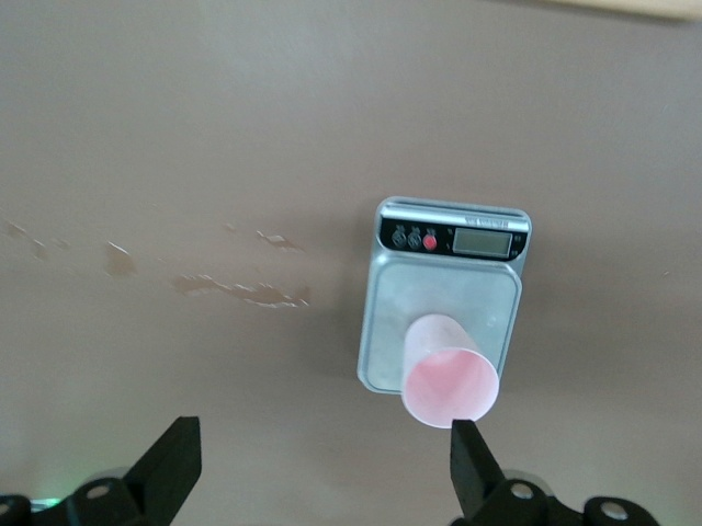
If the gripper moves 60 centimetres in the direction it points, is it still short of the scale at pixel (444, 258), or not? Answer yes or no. no
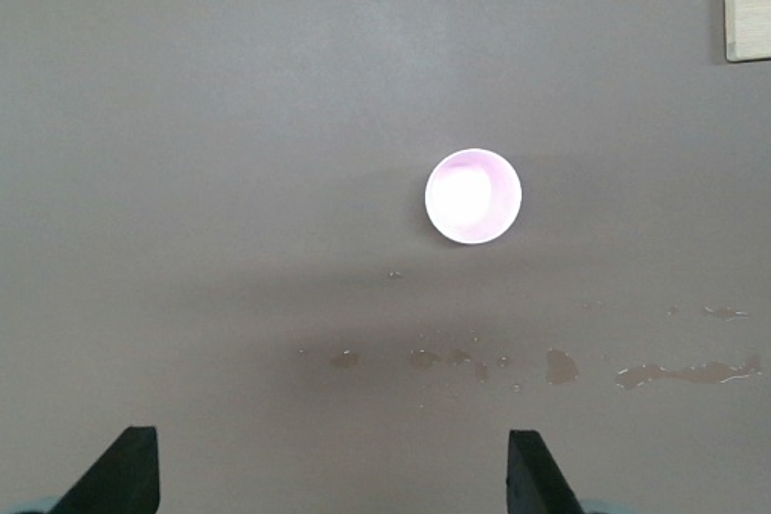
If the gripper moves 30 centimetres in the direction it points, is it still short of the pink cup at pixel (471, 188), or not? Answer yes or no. yes
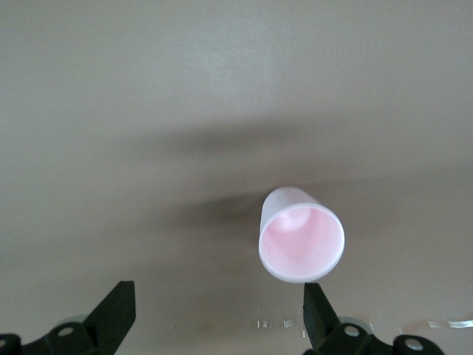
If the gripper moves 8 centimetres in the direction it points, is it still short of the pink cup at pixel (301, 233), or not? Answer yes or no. yes
